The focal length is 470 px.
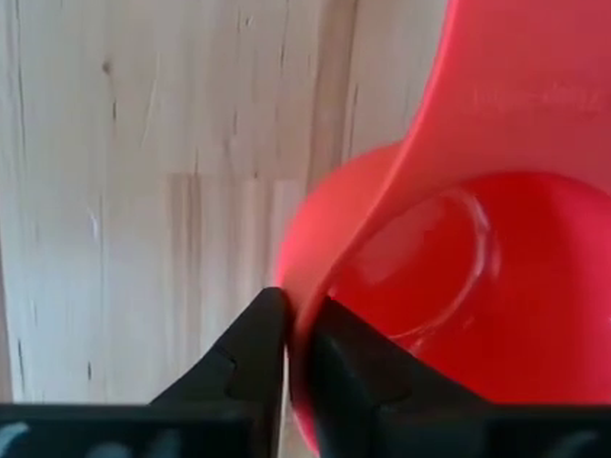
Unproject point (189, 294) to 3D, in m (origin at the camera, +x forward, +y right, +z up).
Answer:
(0.142, -0.036, -0.020)

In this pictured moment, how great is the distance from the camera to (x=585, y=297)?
0.377ft

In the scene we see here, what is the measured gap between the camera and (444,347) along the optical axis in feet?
0.430

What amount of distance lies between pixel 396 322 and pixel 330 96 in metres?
0.067

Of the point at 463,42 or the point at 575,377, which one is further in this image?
the point at 575,377

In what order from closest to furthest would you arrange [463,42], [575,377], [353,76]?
[463,42] → [575,377] → [353,76]

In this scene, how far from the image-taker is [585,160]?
8.7 cm

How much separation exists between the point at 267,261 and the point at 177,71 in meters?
0.061

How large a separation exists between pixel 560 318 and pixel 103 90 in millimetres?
129

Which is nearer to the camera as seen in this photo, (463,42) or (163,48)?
(463,42)

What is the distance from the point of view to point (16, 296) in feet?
0.425

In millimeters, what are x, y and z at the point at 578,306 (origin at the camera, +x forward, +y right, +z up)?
(116, 63, -18)

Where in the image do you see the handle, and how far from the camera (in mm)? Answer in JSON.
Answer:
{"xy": [547, 94], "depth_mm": 82}

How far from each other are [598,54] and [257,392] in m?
0.075

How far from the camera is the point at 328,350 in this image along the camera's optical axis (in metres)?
0.080

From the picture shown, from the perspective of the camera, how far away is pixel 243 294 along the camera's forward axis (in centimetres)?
14.6

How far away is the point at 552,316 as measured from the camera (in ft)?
0.394

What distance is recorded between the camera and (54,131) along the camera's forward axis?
121 mm
